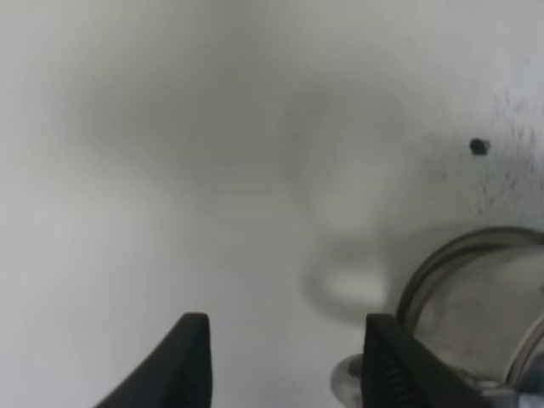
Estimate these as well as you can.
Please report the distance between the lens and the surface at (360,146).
About 216 mm.
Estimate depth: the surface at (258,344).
Around 215 mm.
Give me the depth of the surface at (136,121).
Approximately 220 mm.
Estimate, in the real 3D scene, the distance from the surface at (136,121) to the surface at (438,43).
The distance is about 131 mm.
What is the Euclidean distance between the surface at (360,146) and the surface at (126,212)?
About 102 mm.
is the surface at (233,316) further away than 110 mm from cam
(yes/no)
Yes
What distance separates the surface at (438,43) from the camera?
Close to 218 mm.
